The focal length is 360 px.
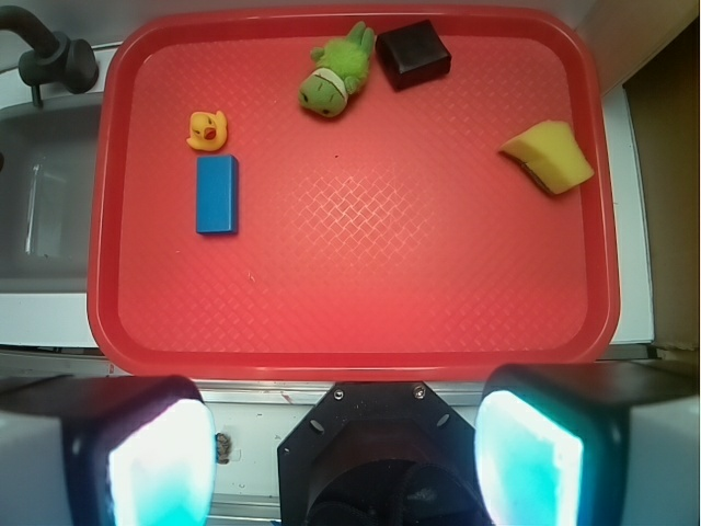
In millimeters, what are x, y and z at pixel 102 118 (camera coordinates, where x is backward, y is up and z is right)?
(-291, 126, -195)

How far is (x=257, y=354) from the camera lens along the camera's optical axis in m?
0.279

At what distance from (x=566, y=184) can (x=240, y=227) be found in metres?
0.252

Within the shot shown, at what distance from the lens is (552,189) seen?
0.272 metres

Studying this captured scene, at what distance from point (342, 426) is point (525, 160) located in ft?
0.795

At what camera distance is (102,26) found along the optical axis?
0.299 meters

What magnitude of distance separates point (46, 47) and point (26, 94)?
75 mm

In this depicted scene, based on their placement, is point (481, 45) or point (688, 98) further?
point (481, 45)

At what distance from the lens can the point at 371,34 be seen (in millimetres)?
275

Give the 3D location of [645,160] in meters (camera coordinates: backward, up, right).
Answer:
(-0.280, 0.091, 0.263)

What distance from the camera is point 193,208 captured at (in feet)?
0.958

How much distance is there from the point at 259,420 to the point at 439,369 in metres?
0.144

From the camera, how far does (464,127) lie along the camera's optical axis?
0.953 feet

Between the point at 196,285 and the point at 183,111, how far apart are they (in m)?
0.149

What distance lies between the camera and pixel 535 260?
0.279 meters

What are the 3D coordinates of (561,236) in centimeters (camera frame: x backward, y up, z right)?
(-28.0, 2.6, 18.2)

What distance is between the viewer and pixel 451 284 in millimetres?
280

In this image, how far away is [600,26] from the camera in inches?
10.35

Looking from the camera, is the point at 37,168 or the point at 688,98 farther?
the point at 37,168

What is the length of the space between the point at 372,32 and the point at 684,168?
258 millimetres
